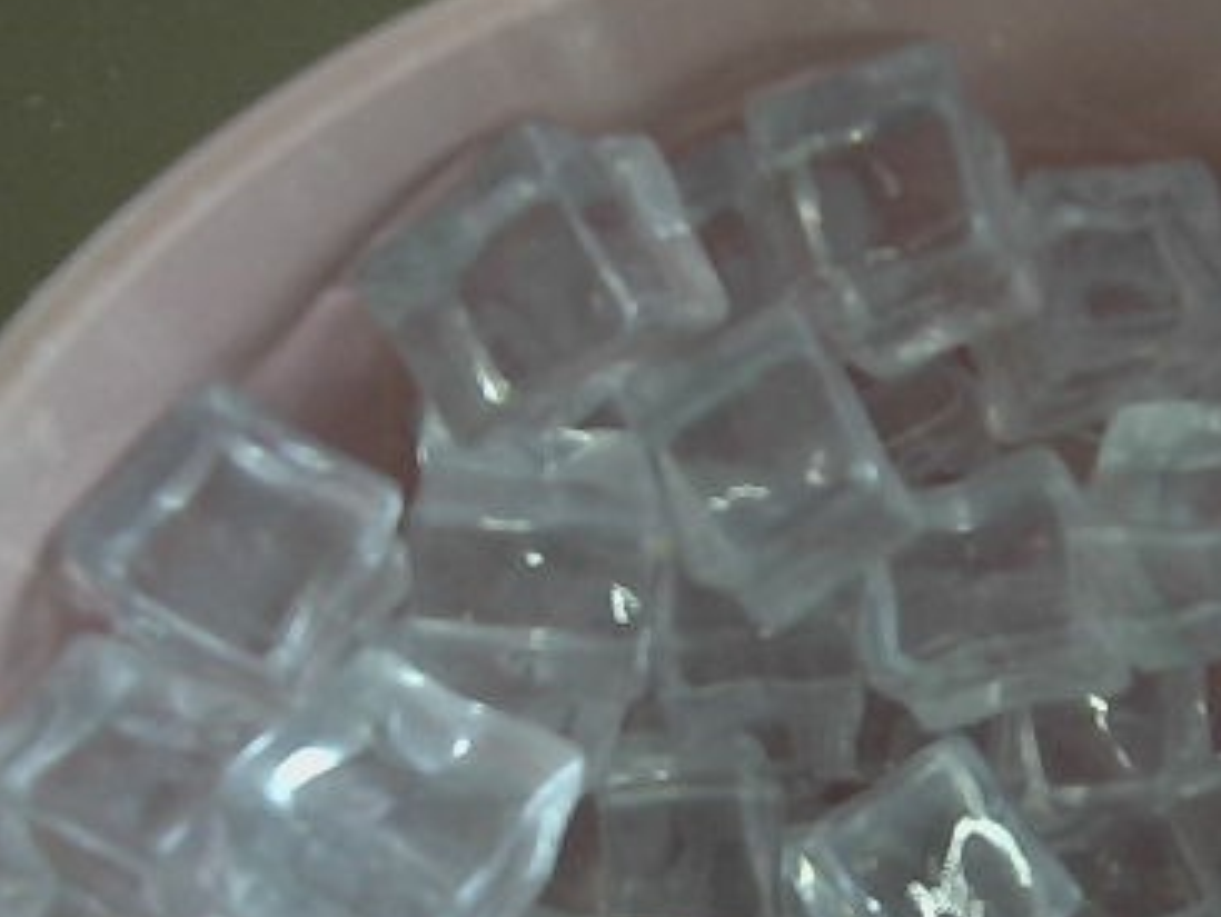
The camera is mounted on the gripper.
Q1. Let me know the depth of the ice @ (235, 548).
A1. It's about 5.4 in away.

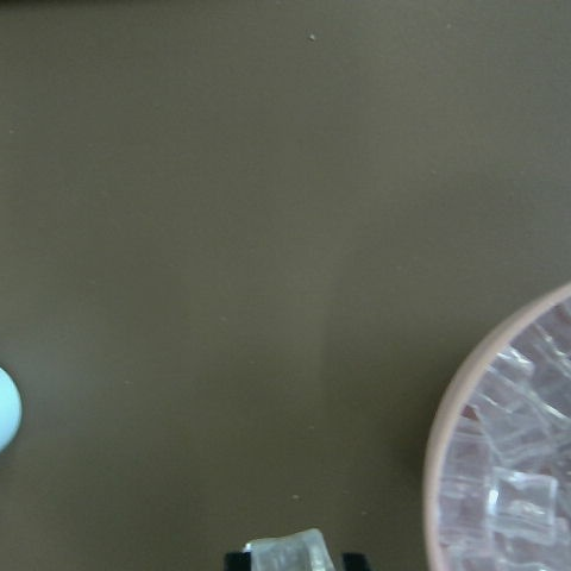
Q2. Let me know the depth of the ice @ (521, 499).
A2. It's about 8.9 in away.

